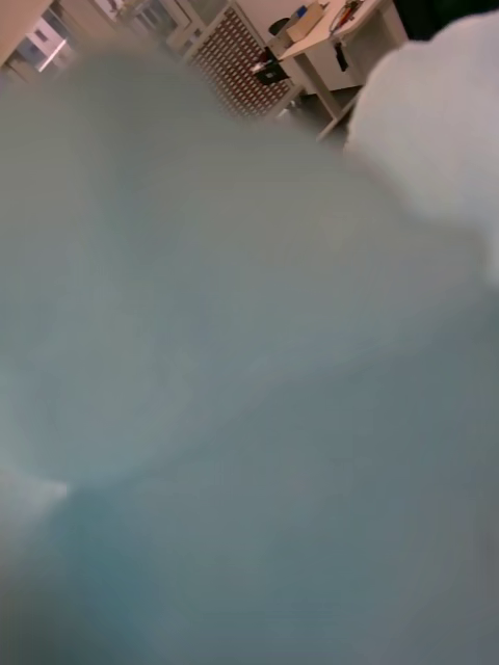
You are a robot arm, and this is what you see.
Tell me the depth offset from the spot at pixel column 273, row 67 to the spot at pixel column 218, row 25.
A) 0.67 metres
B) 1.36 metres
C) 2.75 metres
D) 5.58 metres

A

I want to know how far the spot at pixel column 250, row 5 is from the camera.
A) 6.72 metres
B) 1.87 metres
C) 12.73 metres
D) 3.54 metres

D

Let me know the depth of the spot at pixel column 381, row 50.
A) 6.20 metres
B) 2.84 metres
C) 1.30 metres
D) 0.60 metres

B

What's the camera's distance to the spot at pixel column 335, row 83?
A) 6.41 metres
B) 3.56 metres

B

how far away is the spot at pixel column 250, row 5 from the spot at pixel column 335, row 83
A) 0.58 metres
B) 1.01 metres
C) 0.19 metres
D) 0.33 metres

B

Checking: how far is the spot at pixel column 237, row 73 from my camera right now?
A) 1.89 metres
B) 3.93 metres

B

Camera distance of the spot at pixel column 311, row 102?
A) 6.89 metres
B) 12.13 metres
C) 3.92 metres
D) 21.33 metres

C

